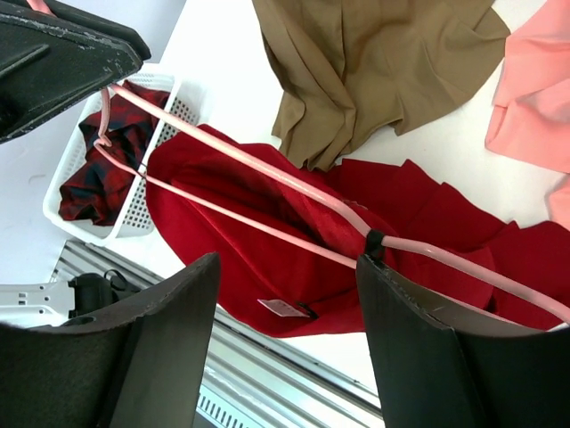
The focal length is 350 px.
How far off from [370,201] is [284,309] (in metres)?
0.279

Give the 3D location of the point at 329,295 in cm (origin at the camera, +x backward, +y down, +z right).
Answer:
(-26.8, 6.1, 3.1)

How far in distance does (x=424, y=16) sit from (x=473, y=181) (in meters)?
0.254

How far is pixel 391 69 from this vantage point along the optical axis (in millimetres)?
528

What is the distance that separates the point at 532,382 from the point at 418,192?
0.462m

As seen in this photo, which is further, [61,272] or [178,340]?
[61,272]

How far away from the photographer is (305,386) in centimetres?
48.4

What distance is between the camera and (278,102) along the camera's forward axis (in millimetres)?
631

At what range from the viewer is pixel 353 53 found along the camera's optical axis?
48.8 cm

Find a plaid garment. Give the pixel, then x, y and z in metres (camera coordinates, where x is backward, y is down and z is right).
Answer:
(111,169), at (-0.705, -0.095, -0.361)

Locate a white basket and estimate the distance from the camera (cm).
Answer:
(134, 218), 62.2 cm

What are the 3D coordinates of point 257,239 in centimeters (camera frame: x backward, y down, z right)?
(-28.5, 1.8, -2.5)

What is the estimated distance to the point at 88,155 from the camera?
2.372ft

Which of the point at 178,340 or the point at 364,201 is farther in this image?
the point at 364,201

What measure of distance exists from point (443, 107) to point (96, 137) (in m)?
0.653

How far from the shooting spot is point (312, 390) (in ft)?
1.568

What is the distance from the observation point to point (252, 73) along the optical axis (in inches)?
26.77

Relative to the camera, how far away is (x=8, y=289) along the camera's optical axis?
0.465m

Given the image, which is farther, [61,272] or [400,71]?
[61,272]
